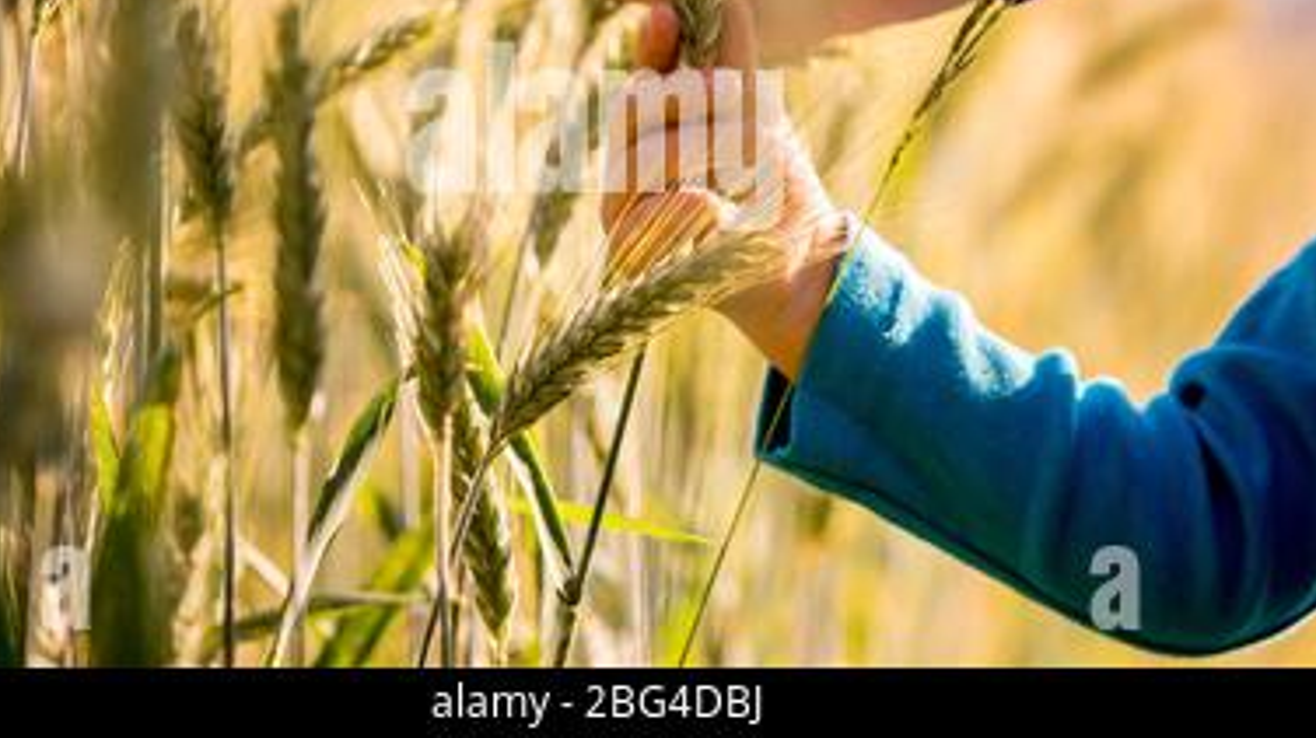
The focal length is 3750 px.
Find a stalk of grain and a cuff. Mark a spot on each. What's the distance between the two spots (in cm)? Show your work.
Stalk of grain: at (218, 218), depth ~ 110.9 cm
Cuff: at (834, 358), depth ~ 120.4 cm
Gap across the image ~ 19.4 cm
Depth gap = 120.4 - 110.9 = 9.5 cm
Straight-line distance = sqrt(gap across the image**2 + depth gap**2) = sqrt(19.4**2 + 9.5**2) = 21.6 cm
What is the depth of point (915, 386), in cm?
121.4
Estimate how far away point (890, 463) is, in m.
1.23
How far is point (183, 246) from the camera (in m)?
1.16
